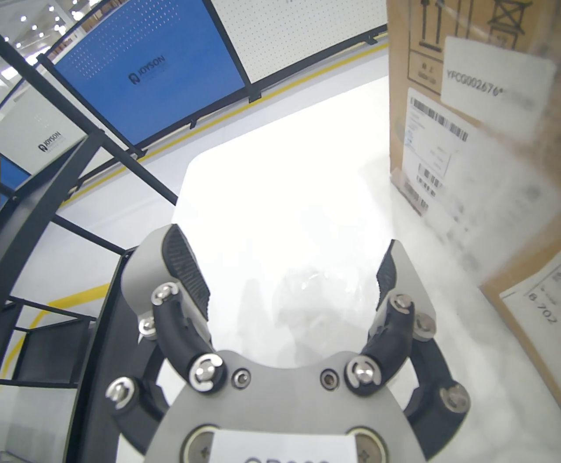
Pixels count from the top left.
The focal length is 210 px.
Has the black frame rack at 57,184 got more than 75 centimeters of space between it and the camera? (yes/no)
no
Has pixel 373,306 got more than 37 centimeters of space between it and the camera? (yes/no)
no
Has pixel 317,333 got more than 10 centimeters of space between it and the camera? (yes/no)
yes
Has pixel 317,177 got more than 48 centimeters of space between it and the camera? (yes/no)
no
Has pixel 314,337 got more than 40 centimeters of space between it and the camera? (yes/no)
no
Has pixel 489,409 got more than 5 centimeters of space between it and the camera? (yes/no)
yes
